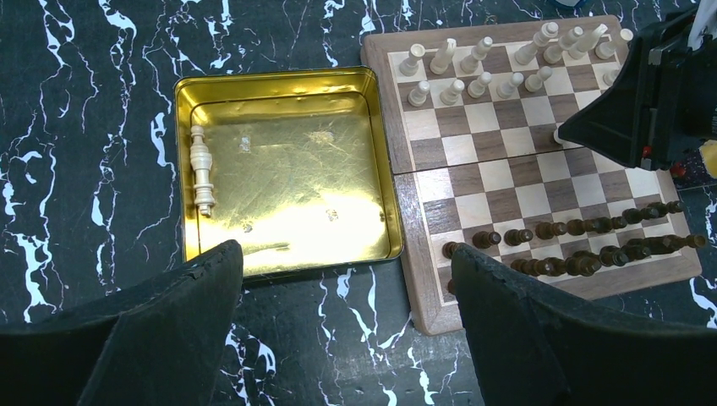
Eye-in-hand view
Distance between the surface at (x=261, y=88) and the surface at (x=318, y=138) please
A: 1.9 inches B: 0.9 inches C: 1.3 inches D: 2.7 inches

D

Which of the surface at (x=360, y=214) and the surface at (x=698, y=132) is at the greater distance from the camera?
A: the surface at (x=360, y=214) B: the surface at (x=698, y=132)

A

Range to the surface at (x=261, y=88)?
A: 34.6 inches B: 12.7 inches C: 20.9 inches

B

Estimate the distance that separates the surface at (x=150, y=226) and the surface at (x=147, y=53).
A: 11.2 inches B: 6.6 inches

B

